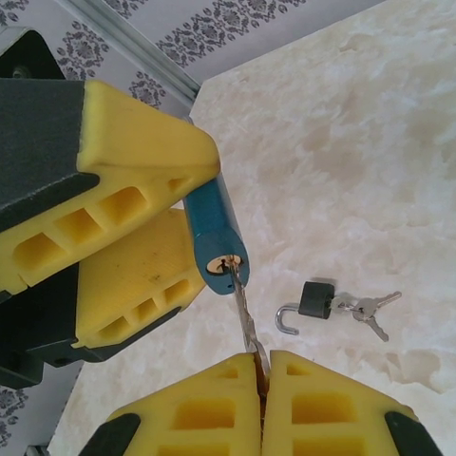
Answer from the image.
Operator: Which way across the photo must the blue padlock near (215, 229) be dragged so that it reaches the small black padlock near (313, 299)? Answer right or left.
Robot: right
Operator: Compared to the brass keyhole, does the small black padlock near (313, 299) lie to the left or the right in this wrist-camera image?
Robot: right
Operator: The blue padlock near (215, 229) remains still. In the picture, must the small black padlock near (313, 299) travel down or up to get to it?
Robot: up
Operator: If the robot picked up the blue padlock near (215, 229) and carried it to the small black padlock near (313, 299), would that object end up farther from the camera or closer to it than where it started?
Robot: farther
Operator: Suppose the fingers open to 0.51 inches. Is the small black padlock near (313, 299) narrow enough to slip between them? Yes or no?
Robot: no
